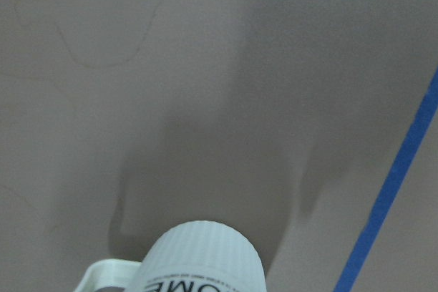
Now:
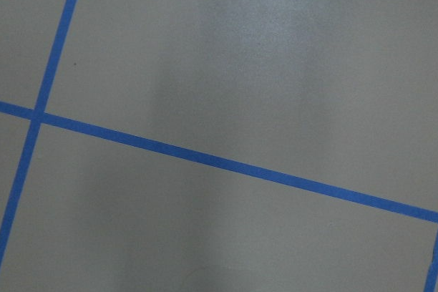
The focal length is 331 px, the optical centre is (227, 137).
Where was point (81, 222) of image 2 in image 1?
out of view
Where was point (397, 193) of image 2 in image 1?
out of view
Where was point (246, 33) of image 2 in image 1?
out of view
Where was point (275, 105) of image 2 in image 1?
out of view
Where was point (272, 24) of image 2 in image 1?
out of view
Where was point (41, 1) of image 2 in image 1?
out of view
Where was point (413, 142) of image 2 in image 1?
out of view
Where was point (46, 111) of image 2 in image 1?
out of view
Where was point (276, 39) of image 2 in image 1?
out of view
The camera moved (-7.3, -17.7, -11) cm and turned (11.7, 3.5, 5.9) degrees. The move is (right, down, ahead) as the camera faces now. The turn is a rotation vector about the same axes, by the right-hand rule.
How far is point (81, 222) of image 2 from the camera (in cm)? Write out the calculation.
Match in image 1: out of view, so can't triangulate
Estimated depth ≈ 30.7 cm
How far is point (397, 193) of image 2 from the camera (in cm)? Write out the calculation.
Match in image 1: out of view, so can't triangulate
Estimated depth ≈ 31.2 cm
